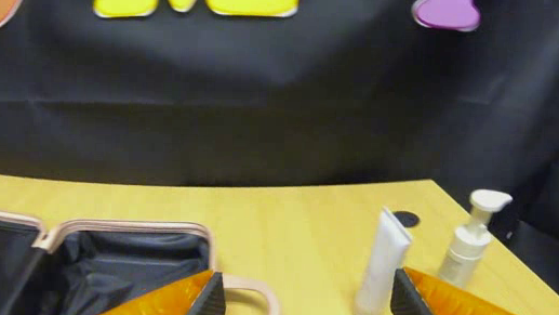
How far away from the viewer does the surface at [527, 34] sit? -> 54 centimetres
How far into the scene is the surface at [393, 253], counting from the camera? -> 30 centimetres
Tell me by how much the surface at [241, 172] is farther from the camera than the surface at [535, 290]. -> 27 centimetres
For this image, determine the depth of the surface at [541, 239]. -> 67 centimetres
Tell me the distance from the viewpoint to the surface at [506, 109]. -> 61 centimetres
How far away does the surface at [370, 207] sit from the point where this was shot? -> 58 centimetres
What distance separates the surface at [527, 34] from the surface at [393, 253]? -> 61 centimetres
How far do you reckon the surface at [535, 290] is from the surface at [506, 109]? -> 45 centimetres
